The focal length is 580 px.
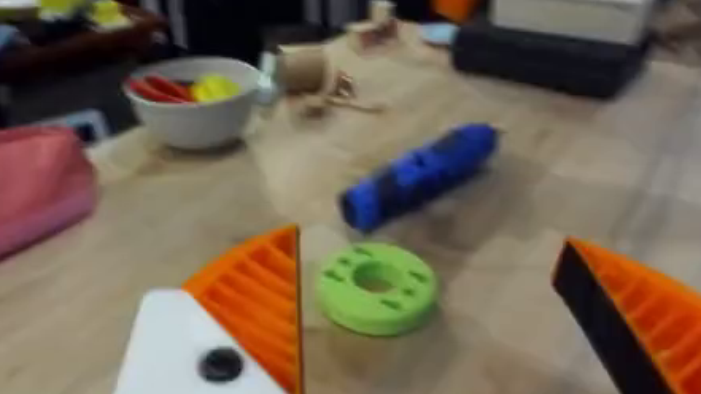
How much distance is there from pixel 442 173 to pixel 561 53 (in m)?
0.328

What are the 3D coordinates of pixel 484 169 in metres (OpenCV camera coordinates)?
(0.138, -0.028, 0.623)

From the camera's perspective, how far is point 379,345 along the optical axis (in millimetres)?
406

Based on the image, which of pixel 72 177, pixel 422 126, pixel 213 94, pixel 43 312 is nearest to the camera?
pixel 43 312

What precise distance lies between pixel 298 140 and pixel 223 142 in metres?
0.090

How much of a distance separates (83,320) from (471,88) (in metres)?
0.599

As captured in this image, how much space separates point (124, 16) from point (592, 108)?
1.321 m

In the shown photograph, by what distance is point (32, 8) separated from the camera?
1.434 meters

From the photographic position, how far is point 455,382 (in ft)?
1.247

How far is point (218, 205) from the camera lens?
1.841ft

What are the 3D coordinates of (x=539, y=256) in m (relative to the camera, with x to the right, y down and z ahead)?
(0.155, 0.050, 0.497)

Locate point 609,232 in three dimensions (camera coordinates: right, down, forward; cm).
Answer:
(22.3, 3.2, 52.8)

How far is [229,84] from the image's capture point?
680 millimetres

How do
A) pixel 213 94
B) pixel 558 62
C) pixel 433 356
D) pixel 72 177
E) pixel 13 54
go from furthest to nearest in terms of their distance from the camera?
pixel 13 54, pixel 558 62, pixel 213 94, pixel 72 177, pixel 433 356

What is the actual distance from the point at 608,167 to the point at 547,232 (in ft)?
0.486

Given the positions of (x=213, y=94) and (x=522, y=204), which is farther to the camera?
(x=213, y=94)

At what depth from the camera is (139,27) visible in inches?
60.80

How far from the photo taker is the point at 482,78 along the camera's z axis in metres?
0.857

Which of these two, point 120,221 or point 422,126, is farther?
point 422,126

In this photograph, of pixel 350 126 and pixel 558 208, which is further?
pixel 350 126

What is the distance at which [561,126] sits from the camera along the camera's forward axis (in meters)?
0.715

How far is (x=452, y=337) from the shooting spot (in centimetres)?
41.4

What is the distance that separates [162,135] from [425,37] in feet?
1.788
